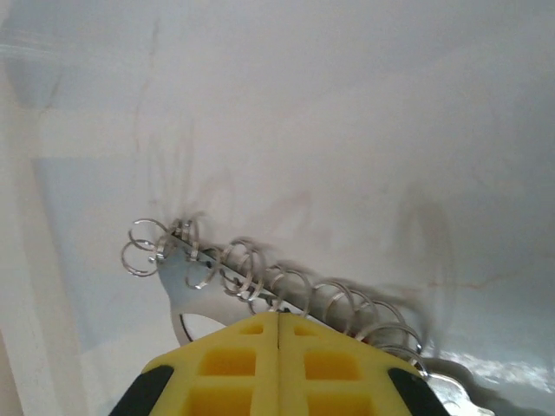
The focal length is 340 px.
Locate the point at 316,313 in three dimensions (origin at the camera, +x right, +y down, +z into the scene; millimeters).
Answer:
(17, 42, 137)

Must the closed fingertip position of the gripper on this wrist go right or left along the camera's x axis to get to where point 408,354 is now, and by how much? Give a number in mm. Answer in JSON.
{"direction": "right", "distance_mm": 43}

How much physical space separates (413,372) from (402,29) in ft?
0.30

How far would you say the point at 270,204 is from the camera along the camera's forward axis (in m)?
0.14

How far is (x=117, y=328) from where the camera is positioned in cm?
26.4

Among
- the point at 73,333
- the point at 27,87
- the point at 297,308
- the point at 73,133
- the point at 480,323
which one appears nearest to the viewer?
the point at 480,323

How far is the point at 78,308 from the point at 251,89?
281 mm

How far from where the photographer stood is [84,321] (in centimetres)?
30.7

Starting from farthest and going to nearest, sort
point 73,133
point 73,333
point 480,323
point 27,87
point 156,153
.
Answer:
point 73,333 → point 27,87 → point 73,133 → point 156,153 → point 480,323

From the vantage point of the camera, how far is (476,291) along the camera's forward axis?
0.10 metres

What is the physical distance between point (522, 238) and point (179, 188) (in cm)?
14.9

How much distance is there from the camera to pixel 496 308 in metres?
0.10

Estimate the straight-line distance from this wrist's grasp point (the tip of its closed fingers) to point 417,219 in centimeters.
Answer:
5.4

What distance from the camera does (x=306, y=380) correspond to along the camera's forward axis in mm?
60

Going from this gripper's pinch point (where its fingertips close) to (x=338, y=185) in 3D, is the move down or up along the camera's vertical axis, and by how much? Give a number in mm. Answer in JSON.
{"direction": "up", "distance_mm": 41}

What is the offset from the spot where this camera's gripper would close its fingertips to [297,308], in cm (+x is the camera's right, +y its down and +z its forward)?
(0.7, 0.8, 4.7)

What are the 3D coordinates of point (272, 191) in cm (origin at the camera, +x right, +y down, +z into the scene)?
(-0.1, -0.7, 14.0)

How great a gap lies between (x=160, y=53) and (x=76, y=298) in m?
0.25

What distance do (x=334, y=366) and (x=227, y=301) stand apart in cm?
10.7

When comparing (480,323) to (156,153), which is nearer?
(480,323)

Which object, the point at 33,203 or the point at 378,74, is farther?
the point at 33,203

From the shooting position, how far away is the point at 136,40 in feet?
0.59

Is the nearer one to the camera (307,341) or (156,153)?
(307,341)

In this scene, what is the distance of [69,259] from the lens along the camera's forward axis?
0.30m

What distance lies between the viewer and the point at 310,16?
0.380 feet

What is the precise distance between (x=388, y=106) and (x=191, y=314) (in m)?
0.15

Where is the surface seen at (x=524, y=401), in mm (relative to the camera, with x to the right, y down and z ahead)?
(71, 55, 97)
